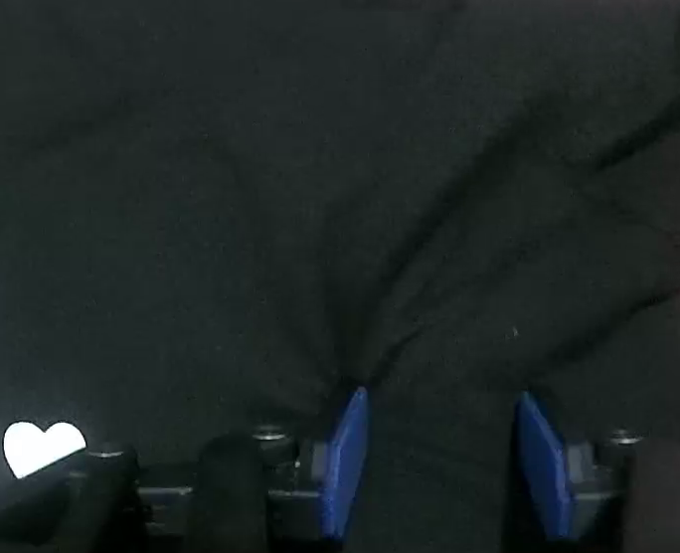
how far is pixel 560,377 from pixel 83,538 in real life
4.4 in
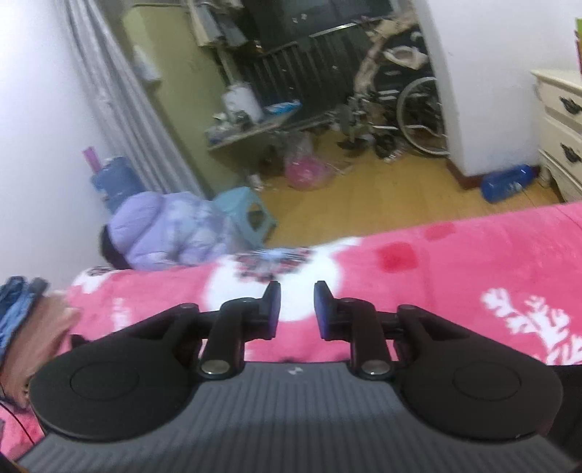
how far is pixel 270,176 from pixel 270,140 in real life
24.6 in
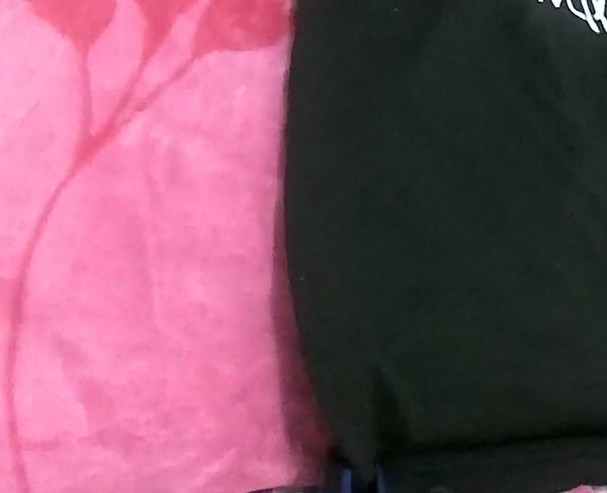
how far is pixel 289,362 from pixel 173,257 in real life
1.8 in
